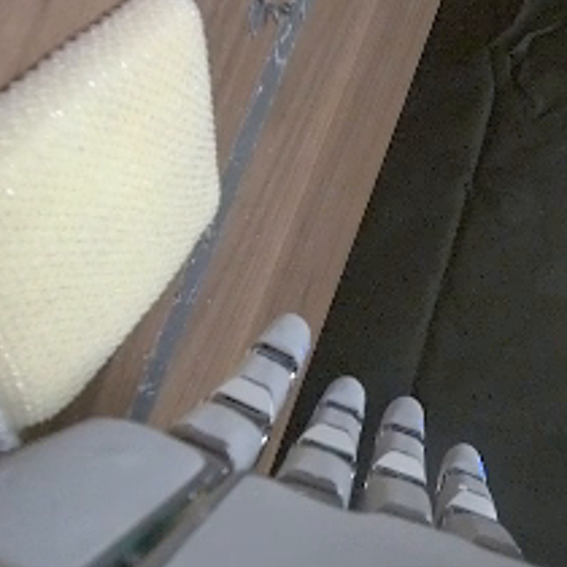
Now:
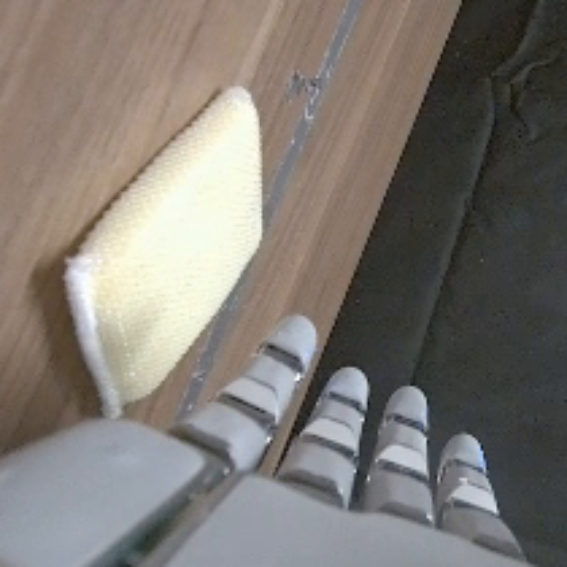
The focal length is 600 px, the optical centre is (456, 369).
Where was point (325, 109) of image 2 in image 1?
[301, 54]
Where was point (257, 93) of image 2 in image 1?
[205, 3]
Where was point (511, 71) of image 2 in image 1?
[511, 40]
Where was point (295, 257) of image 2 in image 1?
[271, 246]
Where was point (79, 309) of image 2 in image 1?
out of view
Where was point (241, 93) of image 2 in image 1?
out of view
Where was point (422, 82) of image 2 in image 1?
[412, 53]
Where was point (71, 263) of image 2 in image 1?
out of view
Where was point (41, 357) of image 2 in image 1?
out of view
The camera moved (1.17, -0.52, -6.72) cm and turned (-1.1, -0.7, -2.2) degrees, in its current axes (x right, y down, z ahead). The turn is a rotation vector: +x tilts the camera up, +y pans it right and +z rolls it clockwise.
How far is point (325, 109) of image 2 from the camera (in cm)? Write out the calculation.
In image 1: (301, 54)
Lens distortion: small, but non-square pixels can throw off triangulation
Estimated depth: about 35.1 cm
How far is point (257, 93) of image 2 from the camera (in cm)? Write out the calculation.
In image 1: (205, 3)
Lens distortion: small, but non-square pixels can throw off triangulation
Estimated depth: about 26.6 cm
